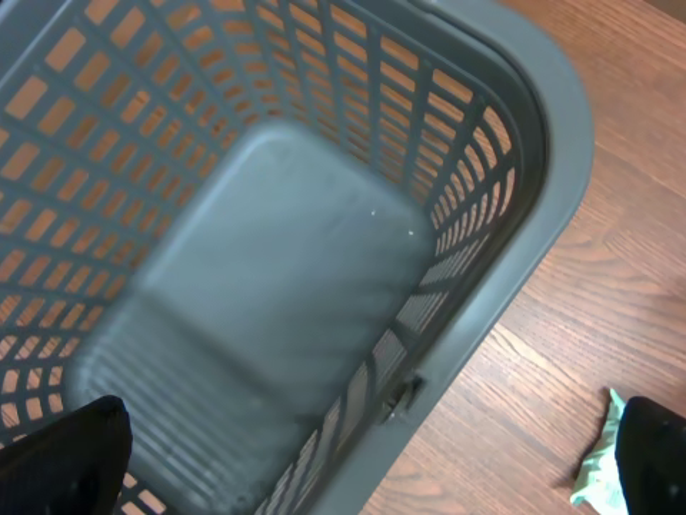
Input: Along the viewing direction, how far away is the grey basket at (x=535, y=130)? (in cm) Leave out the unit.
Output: 21.0
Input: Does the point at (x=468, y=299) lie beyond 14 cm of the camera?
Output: Yes
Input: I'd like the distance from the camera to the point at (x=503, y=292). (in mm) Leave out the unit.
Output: 189
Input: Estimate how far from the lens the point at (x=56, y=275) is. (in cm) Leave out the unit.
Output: 38.7
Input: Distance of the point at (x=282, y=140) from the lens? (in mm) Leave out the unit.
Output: 481
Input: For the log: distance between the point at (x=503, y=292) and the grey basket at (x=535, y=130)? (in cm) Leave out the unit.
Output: 7.9
